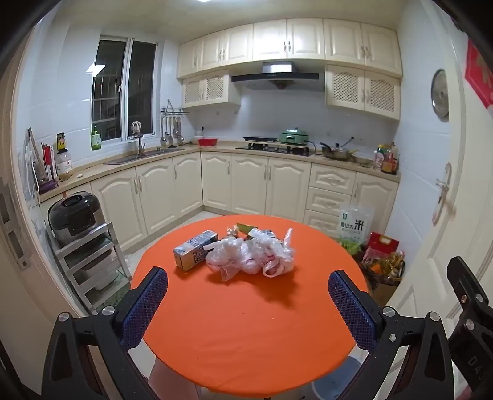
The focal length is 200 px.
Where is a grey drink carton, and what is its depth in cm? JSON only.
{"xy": [194, 249], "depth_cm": 44.2}
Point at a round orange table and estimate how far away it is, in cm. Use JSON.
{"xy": [246, 332], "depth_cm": 29.3}
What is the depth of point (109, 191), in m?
1.23
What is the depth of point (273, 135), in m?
2.22
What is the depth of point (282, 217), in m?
1.96
